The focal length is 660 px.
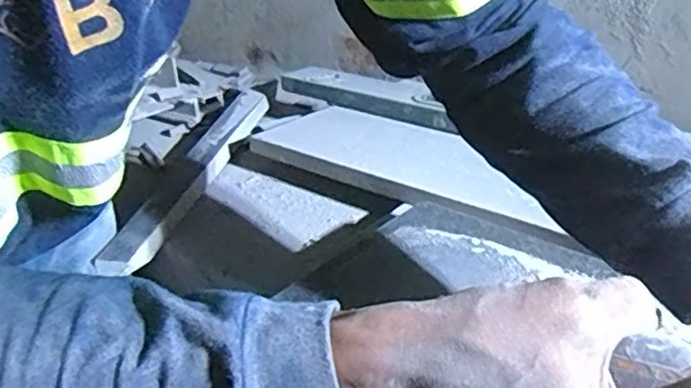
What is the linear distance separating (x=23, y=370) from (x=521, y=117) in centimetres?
26.5

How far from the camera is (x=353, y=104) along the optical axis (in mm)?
792

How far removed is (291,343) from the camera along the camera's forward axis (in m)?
0.27

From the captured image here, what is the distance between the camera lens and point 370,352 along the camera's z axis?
0.27 m

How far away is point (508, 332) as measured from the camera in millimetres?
258

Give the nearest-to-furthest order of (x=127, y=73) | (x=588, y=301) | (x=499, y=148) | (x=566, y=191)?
1. (x=588, y=301)
2. (x=127, y=73)
3. (x=566, y=191)
4. (x=499, y=148)

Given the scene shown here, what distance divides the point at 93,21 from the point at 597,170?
0.778 feet

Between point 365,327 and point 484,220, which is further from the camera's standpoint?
point 484,220

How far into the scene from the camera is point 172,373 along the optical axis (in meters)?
0.28

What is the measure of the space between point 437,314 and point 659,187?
11.6 centimetres

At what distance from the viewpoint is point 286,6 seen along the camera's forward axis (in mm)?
1050

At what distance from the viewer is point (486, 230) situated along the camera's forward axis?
0.51m

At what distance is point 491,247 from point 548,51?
0.597 feet

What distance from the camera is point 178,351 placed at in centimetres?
27.8

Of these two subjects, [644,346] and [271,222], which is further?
[271,222]

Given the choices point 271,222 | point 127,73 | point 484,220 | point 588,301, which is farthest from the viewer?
point 271,222

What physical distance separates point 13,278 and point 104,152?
75mm

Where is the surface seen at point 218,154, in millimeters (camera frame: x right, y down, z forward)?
(-145, -45, 758)

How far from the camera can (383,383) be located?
26.9cm

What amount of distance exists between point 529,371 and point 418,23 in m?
0.20

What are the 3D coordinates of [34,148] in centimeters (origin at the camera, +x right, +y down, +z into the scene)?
(-14.8, -2.2, 31.8)

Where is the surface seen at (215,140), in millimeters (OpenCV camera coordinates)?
(-154, -64, 783)

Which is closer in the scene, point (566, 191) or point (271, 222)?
point (566, 191)
